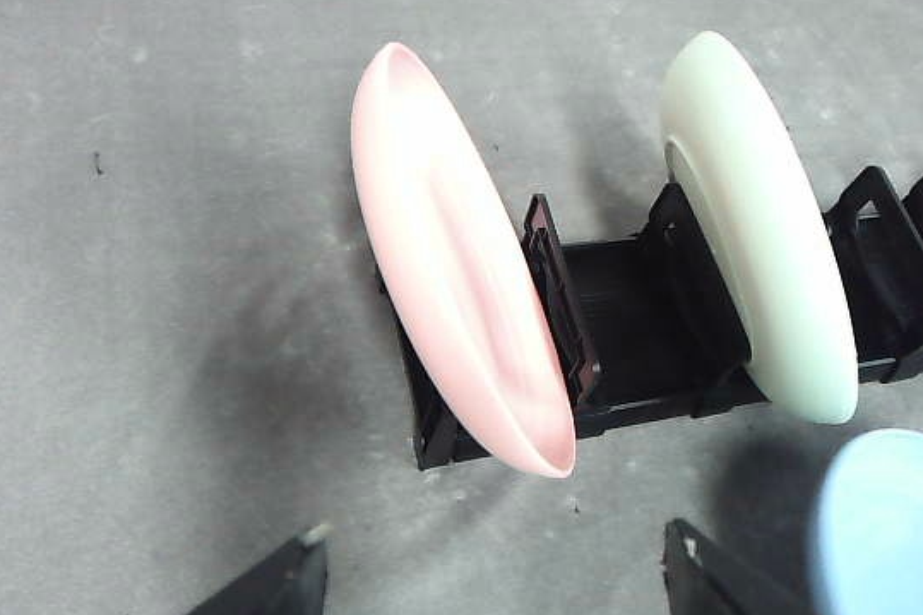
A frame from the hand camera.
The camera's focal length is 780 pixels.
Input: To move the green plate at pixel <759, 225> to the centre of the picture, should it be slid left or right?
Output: left
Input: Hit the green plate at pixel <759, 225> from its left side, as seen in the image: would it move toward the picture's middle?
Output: no
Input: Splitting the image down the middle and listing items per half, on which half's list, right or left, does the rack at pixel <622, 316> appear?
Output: right
